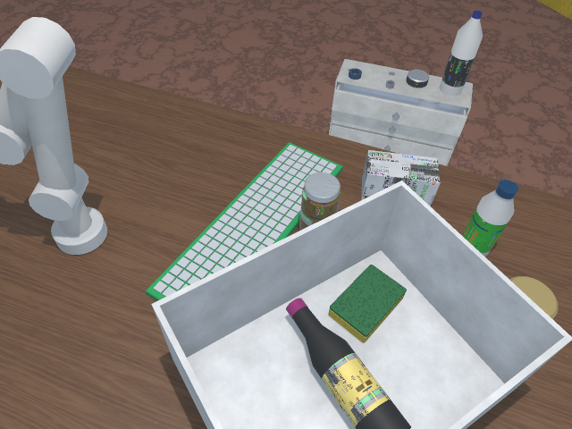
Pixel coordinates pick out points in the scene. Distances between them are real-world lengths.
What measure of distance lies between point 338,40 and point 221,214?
2.513 m

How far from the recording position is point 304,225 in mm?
809

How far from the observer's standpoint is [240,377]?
672 mm

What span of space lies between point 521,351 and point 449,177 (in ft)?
1.382

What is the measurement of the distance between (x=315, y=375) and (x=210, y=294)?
0.206 meters

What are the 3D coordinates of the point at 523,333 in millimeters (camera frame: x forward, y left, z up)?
(603, -308, -155)

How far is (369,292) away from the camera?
737 millimetres

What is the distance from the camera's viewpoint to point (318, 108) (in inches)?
101.53

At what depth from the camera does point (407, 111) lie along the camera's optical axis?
179.7cm

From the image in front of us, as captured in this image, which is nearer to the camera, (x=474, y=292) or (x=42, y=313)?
(x=474, y=292)

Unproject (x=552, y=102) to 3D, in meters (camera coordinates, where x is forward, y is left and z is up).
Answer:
(2.681, -1.537, 0.646)

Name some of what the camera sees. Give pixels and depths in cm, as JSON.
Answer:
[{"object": "keyboard", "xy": [248, 220], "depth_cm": 84.2}, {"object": "sponge", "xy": [366, 303], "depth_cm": 72.4}]

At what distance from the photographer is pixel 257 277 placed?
64.4 centimetres

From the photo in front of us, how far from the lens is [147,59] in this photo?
9.314 ft

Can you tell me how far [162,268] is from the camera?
0.791 metres

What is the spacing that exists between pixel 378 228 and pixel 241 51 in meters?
2.449

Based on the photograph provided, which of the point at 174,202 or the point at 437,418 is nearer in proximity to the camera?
the point at 437,418
